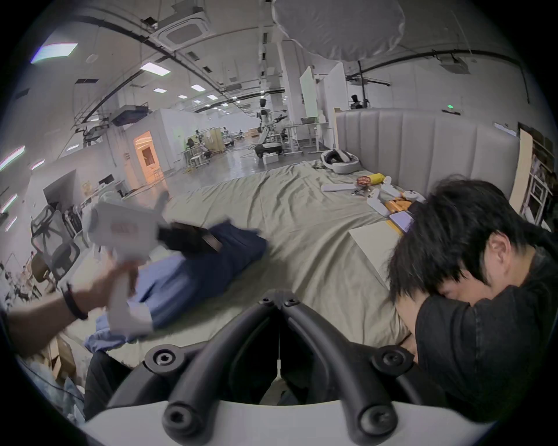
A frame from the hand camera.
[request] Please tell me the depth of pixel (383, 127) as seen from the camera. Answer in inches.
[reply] approx. 22.3 inches
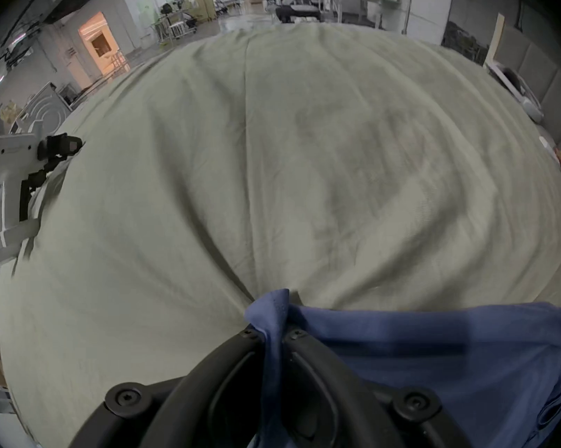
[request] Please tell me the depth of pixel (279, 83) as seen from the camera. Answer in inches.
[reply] approx. 6.9 inches
